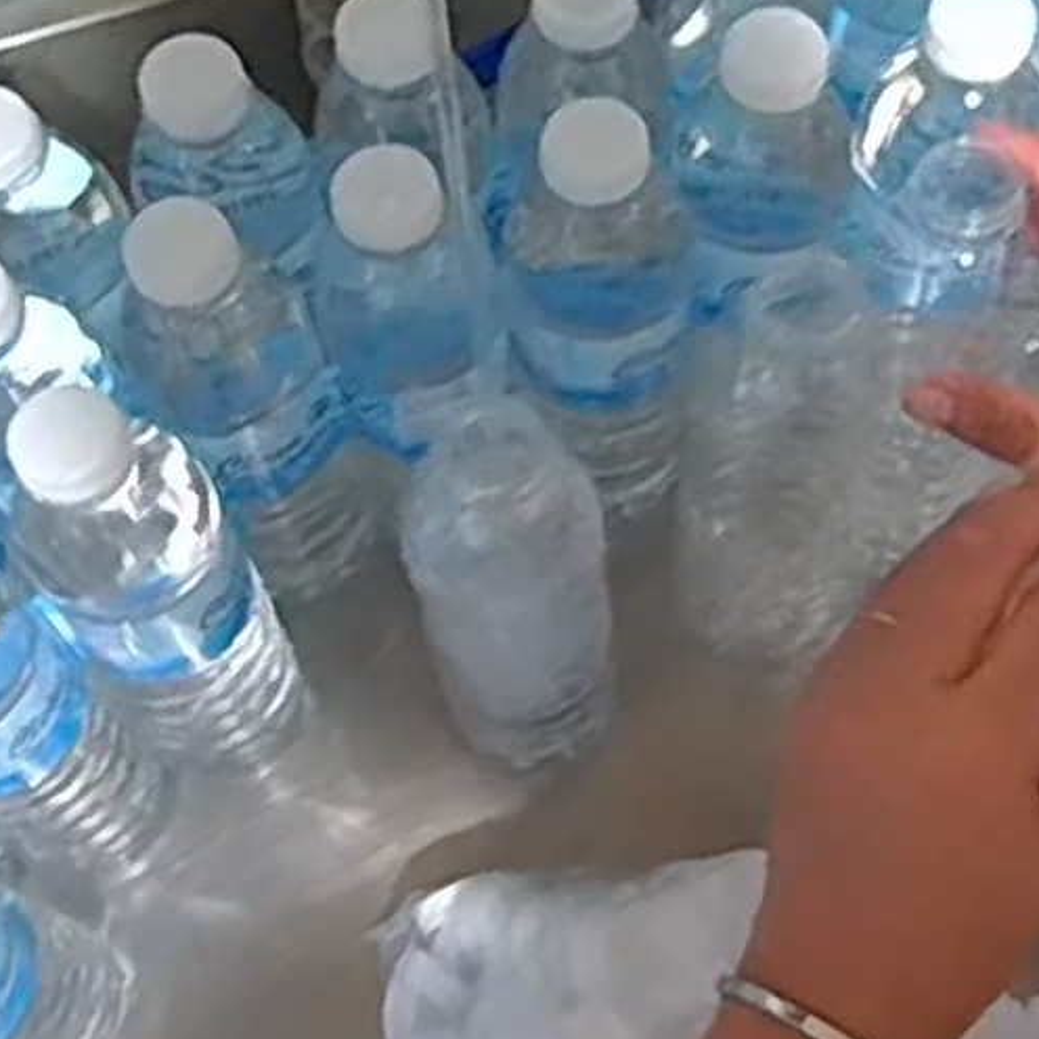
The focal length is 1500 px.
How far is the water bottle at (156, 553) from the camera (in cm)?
49.5
